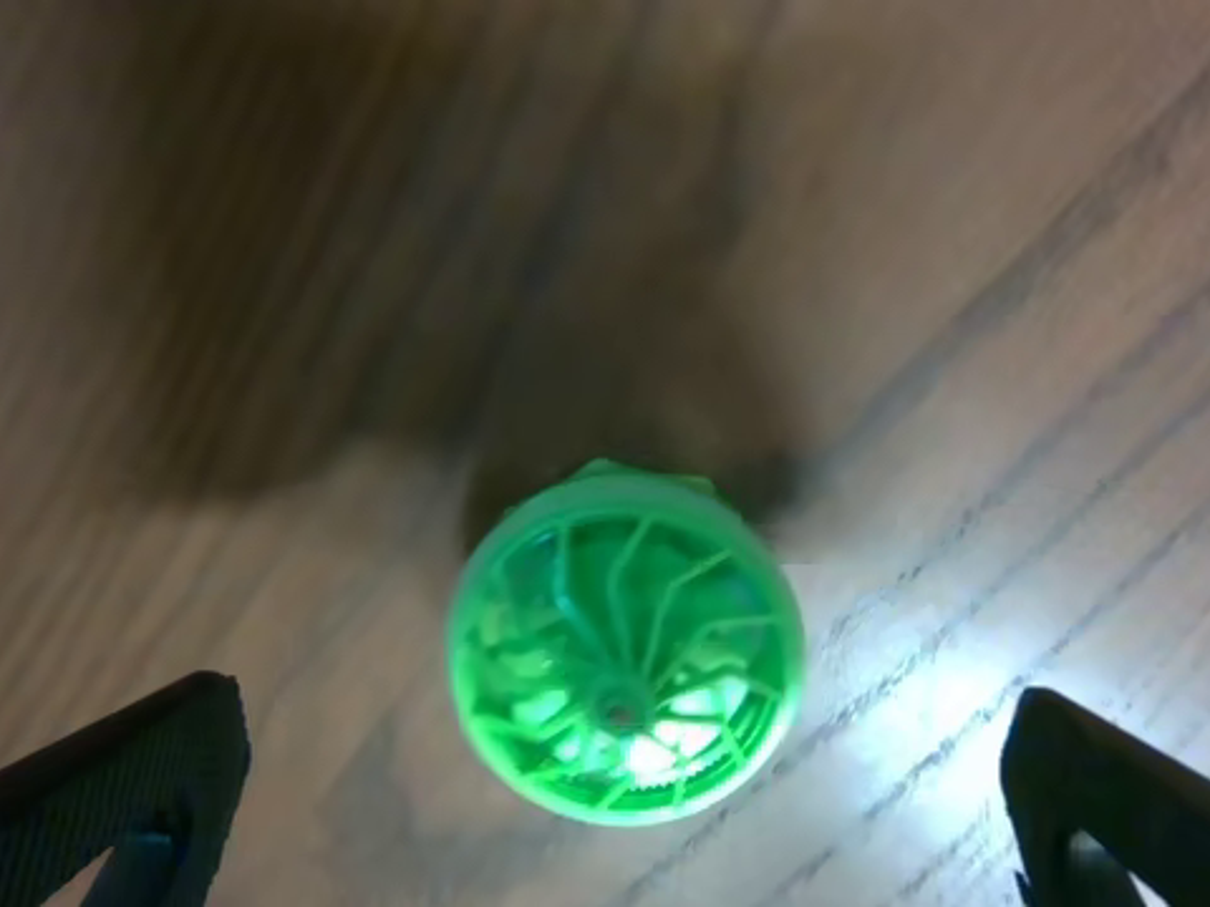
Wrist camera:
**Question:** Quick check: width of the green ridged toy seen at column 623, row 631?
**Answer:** Probably around 5.1 centimetres.

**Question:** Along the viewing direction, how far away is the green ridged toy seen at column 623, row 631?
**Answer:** It's about 11.3 centimetres away.

